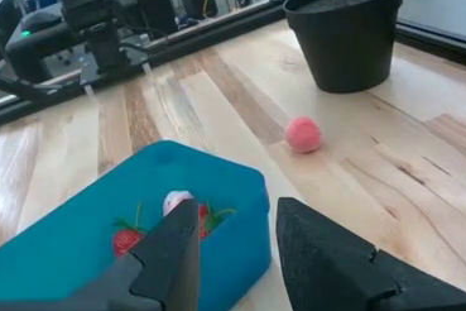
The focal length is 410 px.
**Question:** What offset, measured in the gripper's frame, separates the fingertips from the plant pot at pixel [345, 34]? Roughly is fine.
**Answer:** The move is 13 centimeters right, 1 centimeter up and 32 centimeters forward.

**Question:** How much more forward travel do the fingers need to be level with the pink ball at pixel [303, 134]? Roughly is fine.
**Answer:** 26 centimeters more.

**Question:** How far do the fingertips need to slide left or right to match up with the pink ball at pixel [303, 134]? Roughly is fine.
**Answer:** Estimate: 8 centimeters right.

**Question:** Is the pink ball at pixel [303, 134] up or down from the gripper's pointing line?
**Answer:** To aim directly at the pink ball at pixel [303, 134], the end effector must shift, in its own frame, down.

